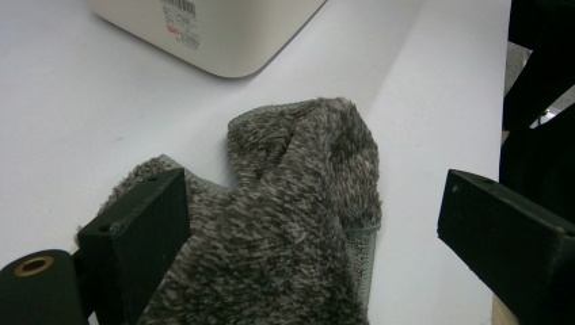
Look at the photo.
Find the real distance, not the image one, between the spot at (106, 201) and the sheet at (82, 136). Give it in metres. Roughly is fine.
=> Close to 0.06m.
Now find how far the spot at (395, 52) is from the bin at (224, 34). Give it in metres. Roughly is fine.
=> They're about 0.18m apart.
Am I right that the spot at (445, 48) is closer to the camera than the bin at (224, 34), or not? (Y/N)
=> N
is the camera less than 0.2m away from the spot at (235, 207)
(Y/N)
=> Y
Depth estimate for the spot at (376, 191), please. Give it in metres. Roughly is fine.
=> Roughly 0.18m.
